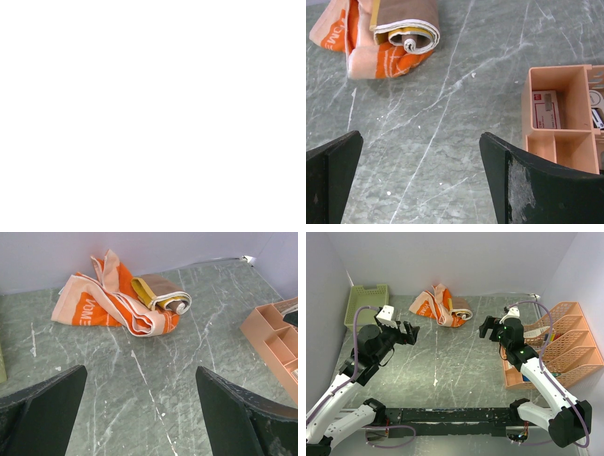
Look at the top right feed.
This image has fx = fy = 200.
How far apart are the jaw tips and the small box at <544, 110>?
The fingertips are 9.8 in from the small box at <544, 110>.
